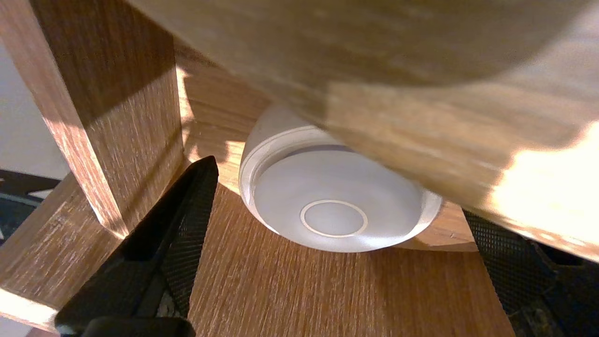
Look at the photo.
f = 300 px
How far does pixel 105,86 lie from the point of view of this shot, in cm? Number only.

10.1

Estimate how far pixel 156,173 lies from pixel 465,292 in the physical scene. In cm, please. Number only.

21.4

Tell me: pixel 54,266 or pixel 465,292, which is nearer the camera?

pixel 54,266

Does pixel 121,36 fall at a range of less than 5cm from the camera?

No

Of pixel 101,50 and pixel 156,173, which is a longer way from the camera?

pixel 156,173

